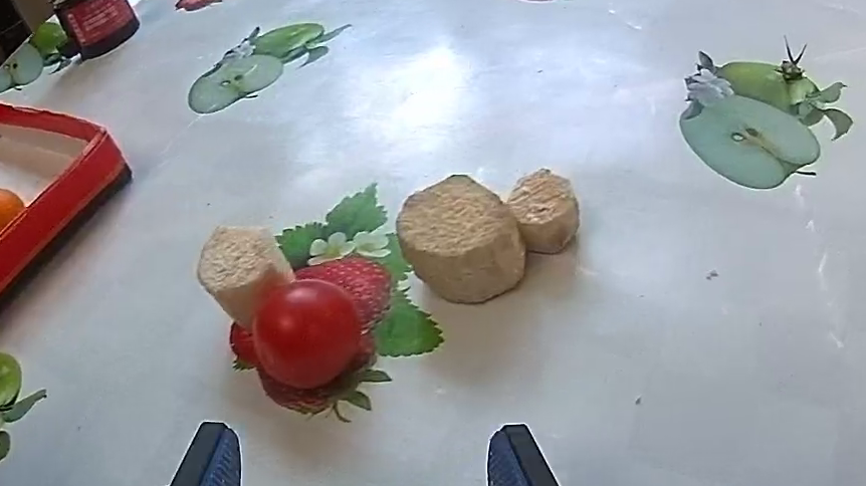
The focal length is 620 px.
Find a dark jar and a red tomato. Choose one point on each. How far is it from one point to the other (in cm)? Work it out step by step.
Dark jar: pixel (94, 15), depth ≈ 42.1 cm
Red tomato: pixel (306, 323), depth ≈ 17.5 cm
Gap across the image ≈ 29.1 cm
Depth gap = 42.1 − 17.5 = 24.6 cm
Distance = √(gap across the image² + depth gap²) = √(29.1² + 24.6²) = 38.1 cm
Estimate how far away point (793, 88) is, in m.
0.216
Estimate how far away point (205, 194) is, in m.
0.273
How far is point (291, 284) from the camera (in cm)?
18.3
